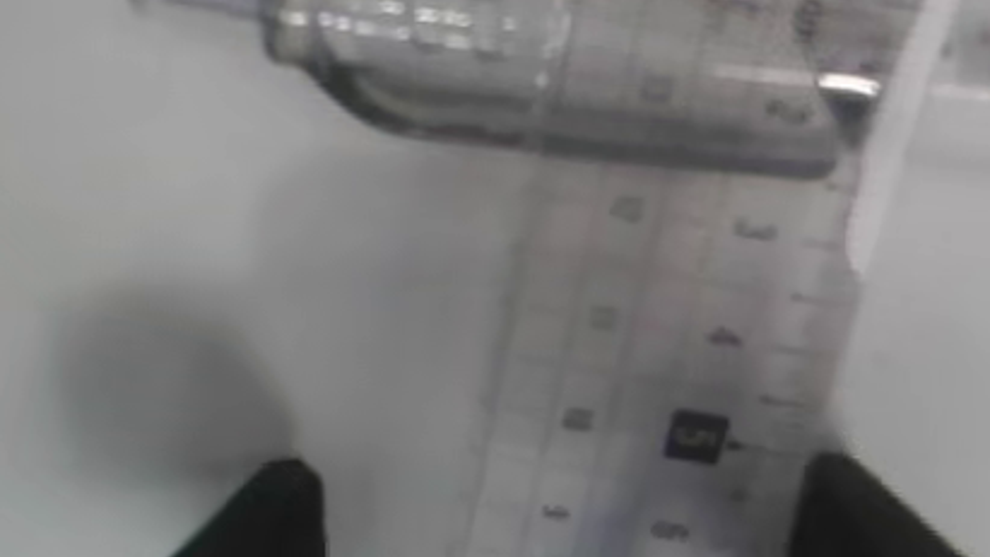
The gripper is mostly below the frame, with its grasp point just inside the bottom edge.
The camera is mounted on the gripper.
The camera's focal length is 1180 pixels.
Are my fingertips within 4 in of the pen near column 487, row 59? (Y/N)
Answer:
Y
